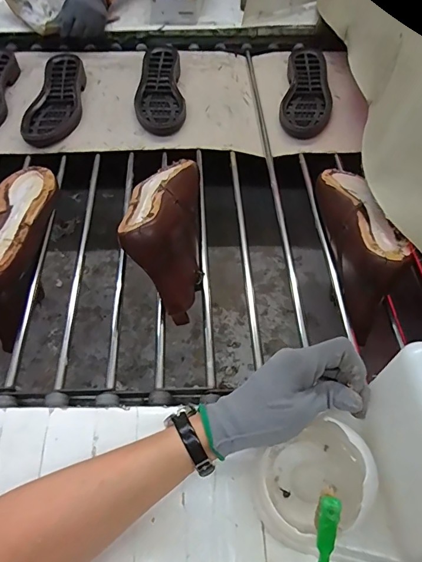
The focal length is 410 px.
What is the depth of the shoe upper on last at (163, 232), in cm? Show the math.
Edges: (180, 160), (178, 326)
Real span ~ 22.0 cm
Span in the image = sqrt((180 - 178)**2 + (326 - 160)**2) = 166 px
Distance from the camera = focal length * real span / span in the image = 410 * 22.0 / 166 = 54.3 cm
